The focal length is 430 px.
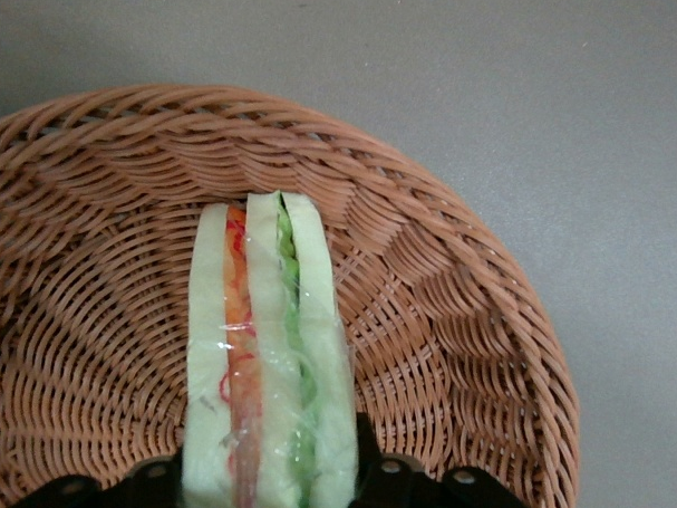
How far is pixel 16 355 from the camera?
0.633 feet

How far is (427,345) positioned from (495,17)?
0.149 meters

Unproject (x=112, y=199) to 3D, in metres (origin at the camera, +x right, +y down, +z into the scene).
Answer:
(-0.092, -0.022, 0.177)

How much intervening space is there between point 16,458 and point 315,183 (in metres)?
0.180

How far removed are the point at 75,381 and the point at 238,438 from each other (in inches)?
5.01

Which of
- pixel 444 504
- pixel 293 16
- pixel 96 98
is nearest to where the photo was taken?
pixel 444 504

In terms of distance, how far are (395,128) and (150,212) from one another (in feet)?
0.374

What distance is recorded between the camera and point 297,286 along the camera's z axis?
0.136 metres

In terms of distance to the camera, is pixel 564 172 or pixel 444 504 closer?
pixel 444 504

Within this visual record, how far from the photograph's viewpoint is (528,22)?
192mm

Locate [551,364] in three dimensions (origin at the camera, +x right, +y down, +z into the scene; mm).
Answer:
(81, 42, 162)

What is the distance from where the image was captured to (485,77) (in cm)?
19.5

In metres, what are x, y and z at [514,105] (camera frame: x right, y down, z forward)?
(0.080, -0.068, 0.197)

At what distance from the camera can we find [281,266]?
0.139 meters

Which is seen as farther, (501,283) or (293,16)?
(293,16)

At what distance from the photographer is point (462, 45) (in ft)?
0.635

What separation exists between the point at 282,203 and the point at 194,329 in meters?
0.054

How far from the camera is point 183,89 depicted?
0.473 ft

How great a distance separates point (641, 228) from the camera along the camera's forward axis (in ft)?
0.668

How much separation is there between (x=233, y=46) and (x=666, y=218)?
8.51 inches

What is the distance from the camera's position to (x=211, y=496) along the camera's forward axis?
0.347 feet

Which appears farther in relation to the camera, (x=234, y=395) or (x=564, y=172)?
(x=564, y=172)

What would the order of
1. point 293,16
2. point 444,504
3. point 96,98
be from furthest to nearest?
point 293,16
point 96,98
point 444,504
